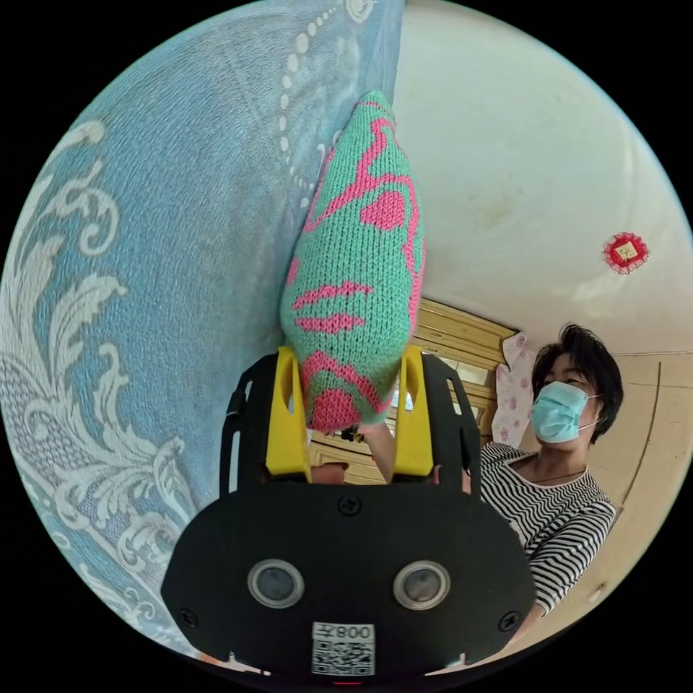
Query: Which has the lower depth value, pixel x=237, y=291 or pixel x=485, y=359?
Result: pixel x=237, y=291
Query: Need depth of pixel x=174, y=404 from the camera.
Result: ~9 centimetres
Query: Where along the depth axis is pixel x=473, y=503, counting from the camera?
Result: ~4 centimetres
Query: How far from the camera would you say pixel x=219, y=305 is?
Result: ~11 centimetres
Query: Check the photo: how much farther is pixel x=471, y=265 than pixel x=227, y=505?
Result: ~103 centimetres
